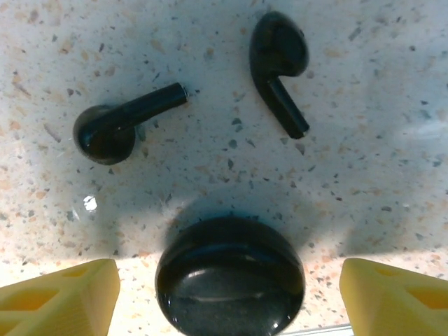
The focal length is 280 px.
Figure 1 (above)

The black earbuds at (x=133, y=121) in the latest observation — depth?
6.9 centimeters
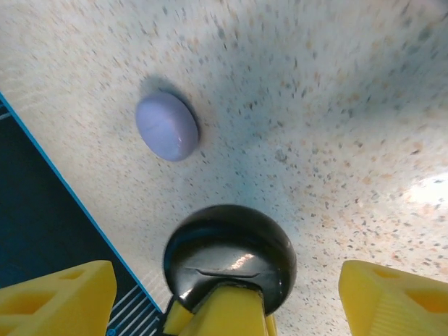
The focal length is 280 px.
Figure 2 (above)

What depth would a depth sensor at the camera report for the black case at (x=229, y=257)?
9.2 centimeters
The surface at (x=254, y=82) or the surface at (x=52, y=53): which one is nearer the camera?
the surface at (x=254, y=82)
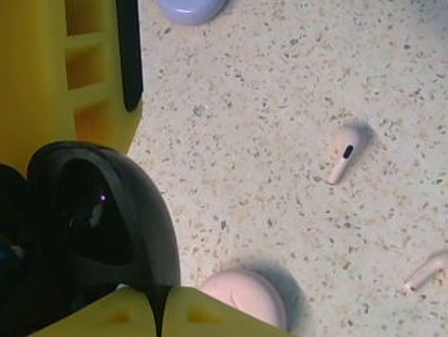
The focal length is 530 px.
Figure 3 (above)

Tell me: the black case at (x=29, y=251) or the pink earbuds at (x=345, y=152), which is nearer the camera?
the black case
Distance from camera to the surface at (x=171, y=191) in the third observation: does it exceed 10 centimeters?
yes
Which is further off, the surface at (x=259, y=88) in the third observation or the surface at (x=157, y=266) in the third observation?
the surface at (x=259, y=88) in the third observation
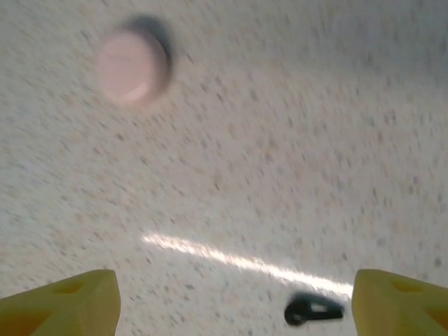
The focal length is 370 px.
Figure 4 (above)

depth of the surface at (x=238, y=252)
22.9 centimeters
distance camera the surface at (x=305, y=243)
21.3 centimeters
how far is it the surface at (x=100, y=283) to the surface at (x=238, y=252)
15.2 centimeters
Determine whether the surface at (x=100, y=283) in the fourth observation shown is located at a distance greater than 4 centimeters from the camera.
yes
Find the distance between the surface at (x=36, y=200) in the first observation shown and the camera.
9.1 centimeters
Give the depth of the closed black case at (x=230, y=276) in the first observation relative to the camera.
8.3 centimeters
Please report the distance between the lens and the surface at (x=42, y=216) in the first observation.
9.3 centimeters
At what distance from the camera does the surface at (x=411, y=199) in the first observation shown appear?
8.9 centimeters
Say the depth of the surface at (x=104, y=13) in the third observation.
9.5 centimeters
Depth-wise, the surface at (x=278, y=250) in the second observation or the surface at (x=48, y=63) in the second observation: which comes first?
the surface at (x=278, y=250) in the second observation
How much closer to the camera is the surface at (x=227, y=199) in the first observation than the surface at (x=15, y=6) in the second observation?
17.3 centimeters
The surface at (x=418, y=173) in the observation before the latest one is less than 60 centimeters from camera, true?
yes
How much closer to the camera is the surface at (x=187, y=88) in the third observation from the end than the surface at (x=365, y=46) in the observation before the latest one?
13.8 centimeters
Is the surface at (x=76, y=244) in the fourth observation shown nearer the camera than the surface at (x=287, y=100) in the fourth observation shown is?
no
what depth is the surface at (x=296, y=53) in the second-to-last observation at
32.4 centimeters
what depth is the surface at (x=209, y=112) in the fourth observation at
22.3 centimeters
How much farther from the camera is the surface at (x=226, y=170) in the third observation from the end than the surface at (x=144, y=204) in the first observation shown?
10.5 centimeters
